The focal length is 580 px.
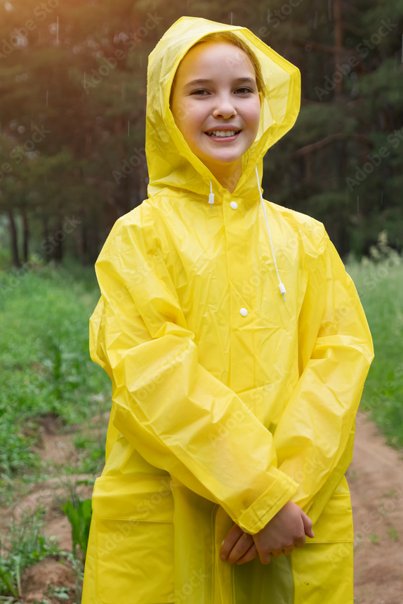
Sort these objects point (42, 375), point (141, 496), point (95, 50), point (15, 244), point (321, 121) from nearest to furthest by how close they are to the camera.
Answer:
1. point (141, 496)
2. point (42, 375)
3. point (321, 121)
4. point (95, 50)
5. point (15, 244)

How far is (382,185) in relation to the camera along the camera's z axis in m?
17.9

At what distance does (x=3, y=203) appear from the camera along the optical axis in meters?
18.2

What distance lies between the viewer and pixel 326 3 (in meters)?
17.0

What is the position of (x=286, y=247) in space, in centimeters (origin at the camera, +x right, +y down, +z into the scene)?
(25, -16, 173)

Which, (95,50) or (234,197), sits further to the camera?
(95,50)

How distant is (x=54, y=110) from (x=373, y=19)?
34.2ft

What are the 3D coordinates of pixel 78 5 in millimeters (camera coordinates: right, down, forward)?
(-3803, -9212, 17867)

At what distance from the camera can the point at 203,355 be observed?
158 centimetres

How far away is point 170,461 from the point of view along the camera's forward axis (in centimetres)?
142

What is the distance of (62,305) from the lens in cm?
915

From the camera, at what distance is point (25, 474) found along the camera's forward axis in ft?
12.4

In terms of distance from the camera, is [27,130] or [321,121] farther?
[27,130]

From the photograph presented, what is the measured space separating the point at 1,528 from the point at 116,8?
1701 cm

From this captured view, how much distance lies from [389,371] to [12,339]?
3909mm

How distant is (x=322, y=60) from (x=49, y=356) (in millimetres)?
17502

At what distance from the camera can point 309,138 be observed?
54.7 ft

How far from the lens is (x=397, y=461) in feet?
13.7

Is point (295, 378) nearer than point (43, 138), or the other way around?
point (295, 378)

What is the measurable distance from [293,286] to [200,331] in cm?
31

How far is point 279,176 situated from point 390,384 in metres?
15.0

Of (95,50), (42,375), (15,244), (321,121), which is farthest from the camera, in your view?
(15,244)

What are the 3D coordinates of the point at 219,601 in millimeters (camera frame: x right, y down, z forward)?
(45, 761, 1507)
